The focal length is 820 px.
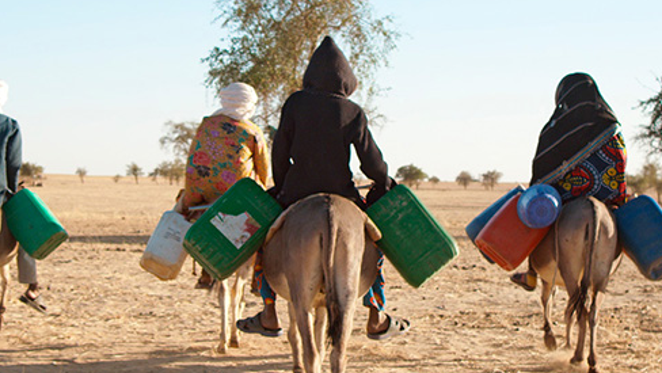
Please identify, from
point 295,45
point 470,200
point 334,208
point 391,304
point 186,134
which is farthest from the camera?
point 470,200

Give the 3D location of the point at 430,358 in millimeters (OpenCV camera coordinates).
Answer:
(1025, 1771, 8413)

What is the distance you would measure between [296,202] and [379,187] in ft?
3.04

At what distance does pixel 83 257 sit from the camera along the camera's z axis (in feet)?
56.1

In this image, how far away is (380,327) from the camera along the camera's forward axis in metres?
6.84

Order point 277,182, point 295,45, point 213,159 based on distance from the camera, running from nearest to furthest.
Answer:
point 277,182, point 213,159, point 295,45

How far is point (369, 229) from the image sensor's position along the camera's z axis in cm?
609

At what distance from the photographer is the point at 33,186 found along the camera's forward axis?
236 feet

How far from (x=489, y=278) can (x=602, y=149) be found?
7.22 meters

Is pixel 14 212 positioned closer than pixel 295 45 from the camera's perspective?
Yes

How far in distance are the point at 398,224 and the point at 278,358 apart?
281 centimetres

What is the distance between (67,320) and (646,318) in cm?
742

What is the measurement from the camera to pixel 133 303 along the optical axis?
11724 mm

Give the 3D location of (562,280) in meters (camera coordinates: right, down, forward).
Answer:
(2.37, 0.96, 8.36)

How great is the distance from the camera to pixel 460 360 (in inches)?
328

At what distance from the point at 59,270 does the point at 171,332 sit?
19.0 feet

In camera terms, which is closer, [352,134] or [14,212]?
[352,134]

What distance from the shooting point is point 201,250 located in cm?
642

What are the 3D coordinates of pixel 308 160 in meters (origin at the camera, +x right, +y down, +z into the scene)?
(-0.17, -0.20, 6.36)

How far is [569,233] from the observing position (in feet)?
24.8

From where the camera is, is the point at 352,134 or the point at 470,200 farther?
the point at 470,200

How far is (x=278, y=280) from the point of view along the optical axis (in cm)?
628

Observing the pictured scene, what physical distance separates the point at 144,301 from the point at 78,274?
2977 mm
